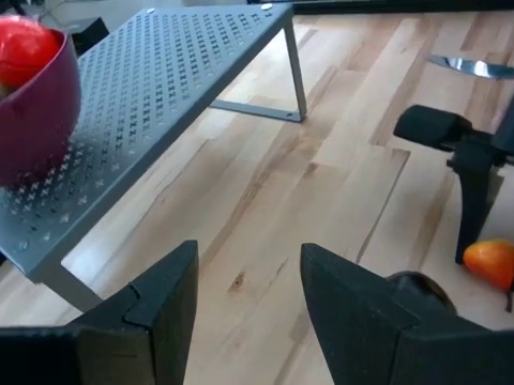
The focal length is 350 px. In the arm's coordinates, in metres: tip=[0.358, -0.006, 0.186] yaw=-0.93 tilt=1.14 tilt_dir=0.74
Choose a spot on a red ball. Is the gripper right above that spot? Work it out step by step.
Red ball: at (17, 48)
Where the gripper would land: below the image
Error right in the image ≈ -0.144 m
Error up in the image ≈ 0.173 m
Image right, in the arm's axes = (cos(yaw), sin(yaw)) = (cos(-0.93), sin(-0.93)) = (0.598, -0.802)
Image up, in the arm's axes = (-sin(yaw), cos(yaw)) = (0.802, 0.598)
Move = error right × image right + error up × image up = -0.144 × (0.598, -0.802) + 0.173 × (0.802, 0.598) = (0.053, 0.219) m
New position = tip + move = (0.358, -0.006) + (0.053, 0.219) = (0.411, 0.213) m
Distance to move = √(0.053² + 0.219²) = 0.225 m
Lined up (within 0.02 m)? 0.225 ≥ 0.02, so no
